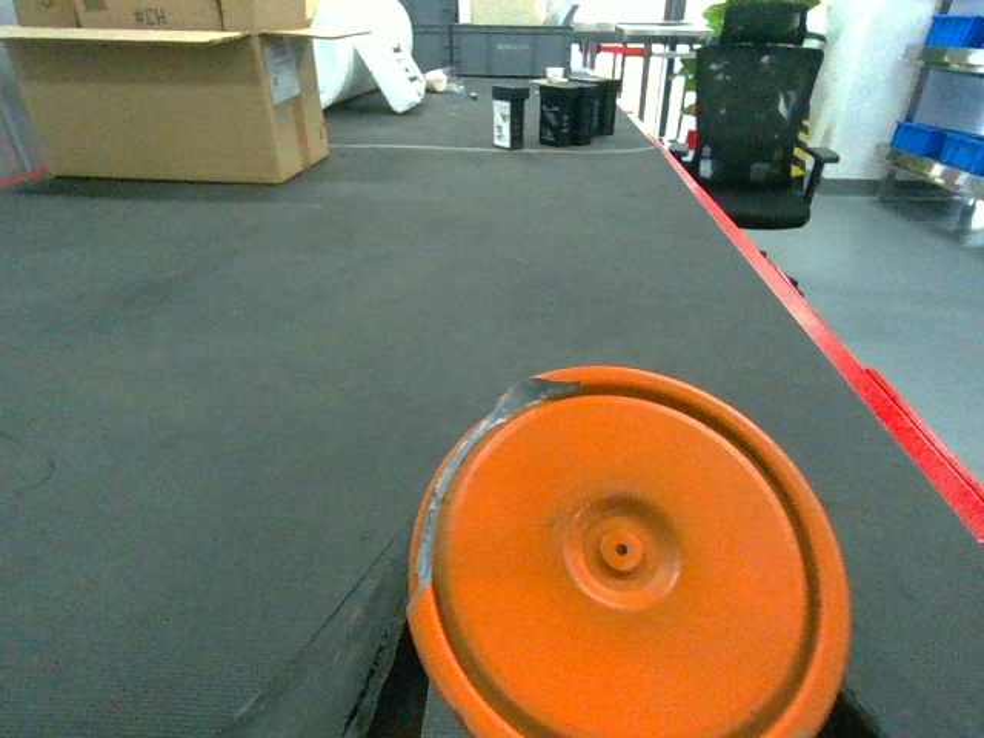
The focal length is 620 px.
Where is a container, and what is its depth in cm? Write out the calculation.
Location: (626, 569)
Edge pixels: (411, 552), (838, 552)
Size in pixels = 838 − 411 = 427 px
True size ≈ 4.6 cm
Distance = focal length × true size / size in pixels = 620 × 4.6 / 427 = 6.7 cm
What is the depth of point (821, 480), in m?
0.452
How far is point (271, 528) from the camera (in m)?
0.401
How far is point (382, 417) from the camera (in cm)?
51.1
